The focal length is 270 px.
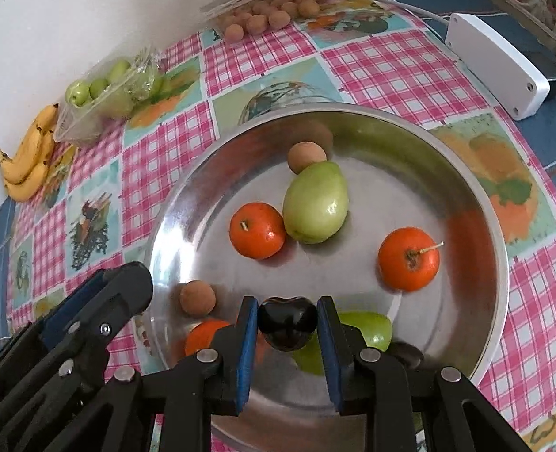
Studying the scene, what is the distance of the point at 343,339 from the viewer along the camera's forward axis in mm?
87

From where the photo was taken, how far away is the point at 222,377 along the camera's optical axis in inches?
2.85

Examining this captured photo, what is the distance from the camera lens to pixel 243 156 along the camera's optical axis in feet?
0.653

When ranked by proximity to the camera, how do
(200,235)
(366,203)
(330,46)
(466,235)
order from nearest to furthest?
(466,235) < (366,203) < (200,235) < (330,46)

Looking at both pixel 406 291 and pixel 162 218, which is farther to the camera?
pixel 162 218

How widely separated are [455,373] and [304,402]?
0.118 m

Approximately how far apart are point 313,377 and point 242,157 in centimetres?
16.4

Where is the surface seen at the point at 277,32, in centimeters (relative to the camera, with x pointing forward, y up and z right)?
(27.5, 24.1, -0.2)

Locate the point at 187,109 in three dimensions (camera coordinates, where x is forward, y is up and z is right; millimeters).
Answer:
(262, 125, -98)

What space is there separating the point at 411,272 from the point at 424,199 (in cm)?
5.9

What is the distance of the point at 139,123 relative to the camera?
0.942 feet

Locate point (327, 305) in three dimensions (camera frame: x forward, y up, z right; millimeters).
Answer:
(112, -34, 21)

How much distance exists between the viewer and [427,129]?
0.181m

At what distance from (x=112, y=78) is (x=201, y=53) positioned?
0.141 meters

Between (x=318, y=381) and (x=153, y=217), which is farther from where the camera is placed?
(x=153, y=217)

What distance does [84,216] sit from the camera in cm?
27.5

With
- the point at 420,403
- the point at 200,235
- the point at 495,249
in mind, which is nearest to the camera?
the point at 420,403

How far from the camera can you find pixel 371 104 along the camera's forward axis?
20.2 centimetres

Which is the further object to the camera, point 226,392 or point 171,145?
point 171,145

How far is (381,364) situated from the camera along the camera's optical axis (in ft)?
0.234

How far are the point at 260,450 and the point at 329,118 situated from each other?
21.9 centimetres

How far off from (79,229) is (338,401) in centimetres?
33.9

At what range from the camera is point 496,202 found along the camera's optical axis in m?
0.149
